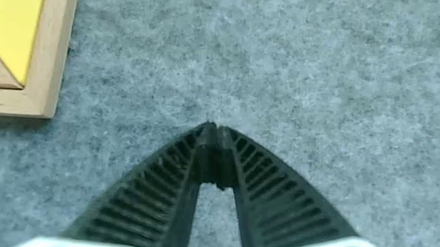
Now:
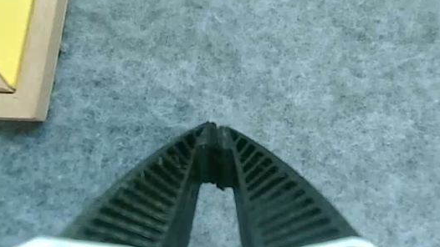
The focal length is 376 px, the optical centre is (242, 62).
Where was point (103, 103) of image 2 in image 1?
[111, 102]
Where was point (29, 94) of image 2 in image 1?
[38, 91]
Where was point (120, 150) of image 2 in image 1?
[127, 148]
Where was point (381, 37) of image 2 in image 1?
[389, 40]
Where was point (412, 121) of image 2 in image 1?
[420, 125]
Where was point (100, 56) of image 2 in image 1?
[109, 54]
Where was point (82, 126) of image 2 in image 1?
[90, 124]
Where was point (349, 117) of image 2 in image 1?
[356, 119]
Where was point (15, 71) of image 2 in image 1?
[25, 68]
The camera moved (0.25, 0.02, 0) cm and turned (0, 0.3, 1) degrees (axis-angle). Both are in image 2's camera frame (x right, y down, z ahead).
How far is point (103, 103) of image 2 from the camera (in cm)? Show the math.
In image 1: (111, 102)
Lens distortion: small
With the camera's turn undone = (111, 102) rotated by (0, -0.3, -1) degrees = (110, 104)
Disparity in x = 110 − 103 = 7 px, too small to triangulate
Estimated depth ≈ 14.8 cm
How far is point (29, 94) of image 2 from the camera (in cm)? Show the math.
In image 1: (38, 91)
Lens distortion: small
With the camera's turn undone = (38, 91) rotated by (0, -0.3, -1) degrees = (36, 95)
Disparity in x = 36 − 29 = 7 px, too small to triangulate
Estimated depth ≈ 14.0 cm
